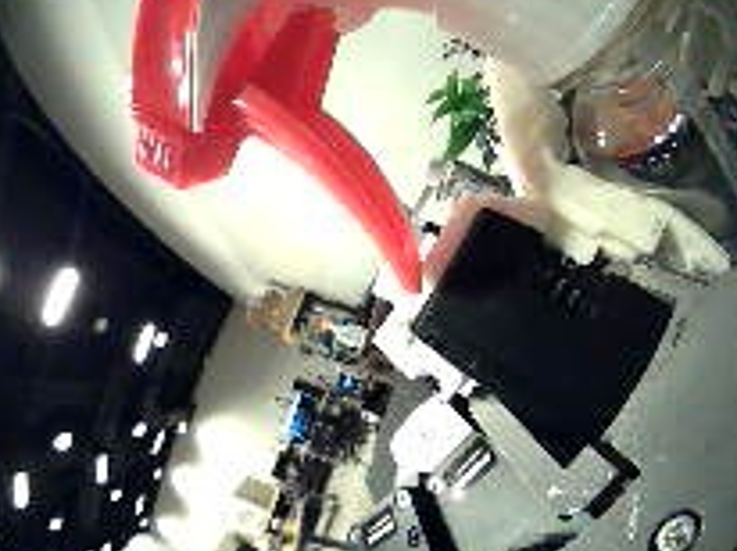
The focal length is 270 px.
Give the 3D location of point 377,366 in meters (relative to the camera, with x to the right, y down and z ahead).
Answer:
(0.057, 0.567, 1.646)

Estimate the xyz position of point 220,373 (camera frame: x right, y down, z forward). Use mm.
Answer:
(-3243, 2220, 5340)

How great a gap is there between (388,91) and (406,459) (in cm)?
77.5

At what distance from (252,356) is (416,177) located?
5.94m

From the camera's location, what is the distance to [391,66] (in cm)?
50.5

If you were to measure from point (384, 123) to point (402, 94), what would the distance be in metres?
0.11

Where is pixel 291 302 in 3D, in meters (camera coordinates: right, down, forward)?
(-0.728, 0.261, 2.517)

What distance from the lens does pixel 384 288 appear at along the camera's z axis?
79.9cm

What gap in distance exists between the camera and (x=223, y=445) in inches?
176.54

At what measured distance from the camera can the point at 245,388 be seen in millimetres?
5213

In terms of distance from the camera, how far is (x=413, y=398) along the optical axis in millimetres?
657

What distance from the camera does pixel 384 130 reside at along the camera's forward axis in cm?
68.9

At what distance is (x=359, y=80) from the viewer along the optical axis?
56.7cm

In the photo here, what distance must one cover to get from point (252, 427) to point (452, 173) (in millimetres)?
5941

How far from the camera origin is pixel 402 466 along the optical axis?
41.4 centimetres

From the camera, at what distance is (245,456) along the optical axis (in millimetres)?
4419
